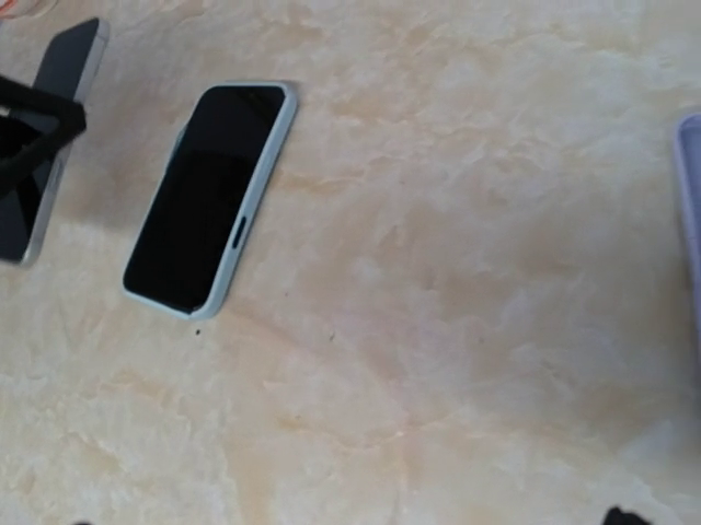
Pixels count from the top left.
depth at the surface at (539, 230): 25.4 cm
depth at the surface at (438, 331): 25.6 cm
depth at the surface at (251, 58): 36.9 cm
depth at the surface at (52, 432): 32.7 cm
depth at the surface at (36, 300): 37.4 cm
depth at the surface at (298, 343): 28.2 cm
